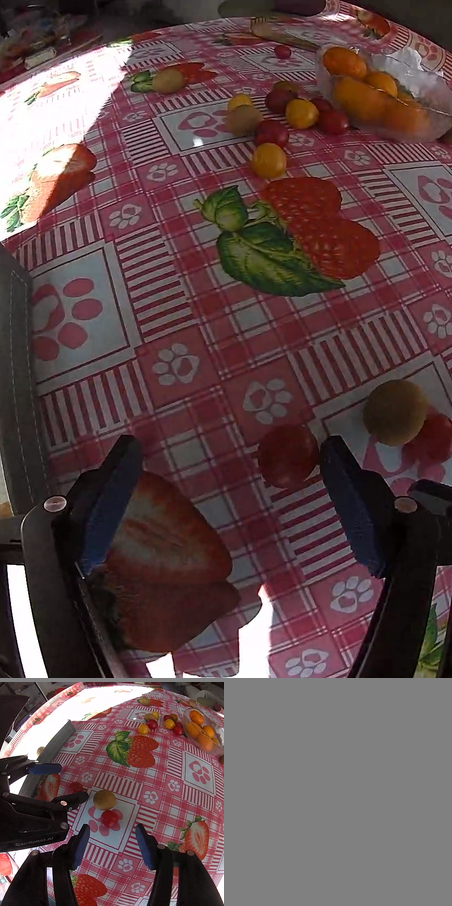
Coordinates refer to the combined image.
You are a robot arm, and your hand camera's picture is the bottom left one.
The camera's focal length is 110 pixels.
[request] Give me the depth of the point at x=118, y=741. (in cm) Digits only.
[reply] 17.0
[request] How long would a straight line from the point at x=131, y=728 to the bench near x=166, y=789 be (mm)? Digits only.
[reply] 138
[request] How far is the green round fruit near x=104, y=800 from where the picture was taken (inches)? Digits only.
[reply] 4.7
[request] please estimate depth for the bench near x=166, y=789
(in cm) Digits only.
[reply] 13.0
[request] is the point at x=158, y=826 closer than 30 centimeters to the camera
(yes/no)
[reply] Yes.
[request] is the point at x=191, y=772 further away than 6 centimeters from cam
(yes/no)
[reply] Yes.
